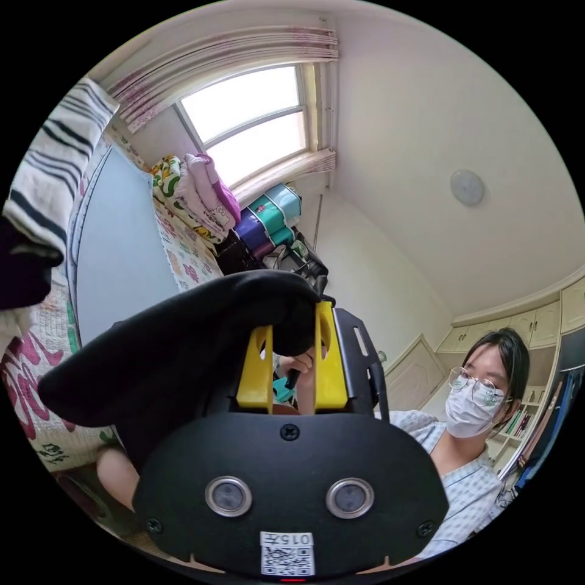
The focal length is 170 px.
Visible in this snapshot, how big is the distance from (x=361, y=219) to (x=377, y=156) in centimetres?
147.7

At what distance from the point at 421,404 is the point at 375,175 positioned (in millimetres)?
4171

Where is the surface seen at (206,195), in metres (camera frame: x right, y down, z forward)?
(-0.828, -0.966, 1.314)

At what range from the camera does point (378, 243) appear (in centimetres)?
308.5

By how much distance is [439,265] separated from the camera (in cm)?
227.2

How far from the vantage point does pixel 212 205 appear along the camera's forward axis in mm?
1420

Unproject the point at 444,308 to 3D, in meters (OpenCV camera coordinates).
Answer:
(3.004, 0.201, 2.643)

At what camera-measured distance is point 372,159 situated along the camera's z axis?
1.966 meters

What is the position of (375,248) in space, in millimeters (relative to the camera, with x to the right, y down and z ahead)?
(1591, -976, 3065)

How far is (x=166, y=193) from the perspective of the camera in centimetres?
102.9

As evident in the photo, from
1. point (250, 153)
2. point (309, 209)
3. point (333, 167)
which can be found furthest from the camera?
point (309, 209)

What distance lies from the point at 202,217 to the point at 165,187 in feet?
1.602

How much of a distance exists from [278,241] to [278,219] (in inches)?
15.15

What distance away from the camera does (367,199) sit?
109.49 inches

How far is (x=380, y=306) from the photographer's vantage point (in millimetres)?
2826

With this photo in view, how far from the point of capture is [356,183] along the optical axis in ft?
8.811

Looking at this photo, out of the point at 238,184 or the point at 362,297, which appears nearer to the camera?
the point at 238,184

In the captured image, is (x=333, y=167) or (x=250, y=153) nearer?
(x=250, y=153)

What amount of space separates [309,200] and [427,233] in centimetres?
247.1

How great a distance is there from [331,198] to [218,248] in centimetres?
278.4

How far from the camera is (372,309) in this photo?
2835mm

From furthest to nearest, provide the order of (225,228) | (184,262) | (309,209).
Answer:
(309,209) → (225,228) → (184,262)

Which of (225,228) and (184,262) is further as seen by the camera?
(225,228)
